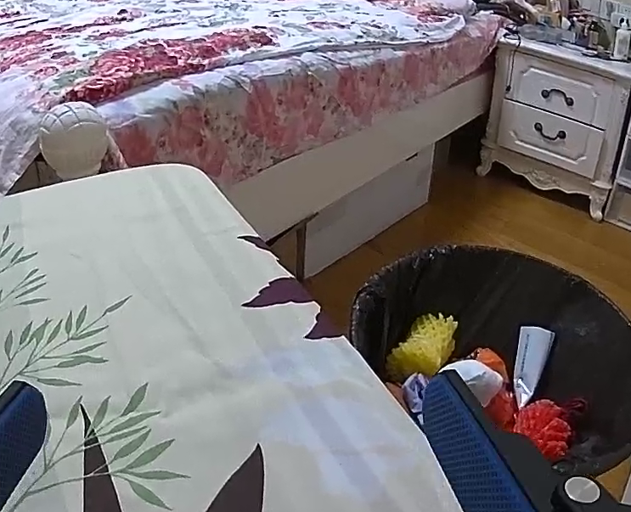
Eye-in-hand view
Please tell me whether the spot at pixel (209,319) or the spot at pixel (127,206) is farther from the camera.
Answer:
spot at pixel (127,206)
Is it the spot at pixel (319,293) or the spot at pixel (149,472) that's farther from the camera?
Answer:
spot at pixel (319,293)
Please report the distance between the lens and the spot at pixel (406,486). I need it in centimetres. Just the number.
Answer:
22.2
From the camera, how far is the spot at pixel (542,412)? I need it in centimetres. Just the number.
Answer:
41.0
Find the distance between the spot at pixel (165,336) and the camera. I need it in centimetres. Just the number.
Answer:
28.5
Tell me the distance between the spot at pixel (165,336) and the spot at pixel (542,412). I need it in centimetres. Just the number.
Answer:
32.4
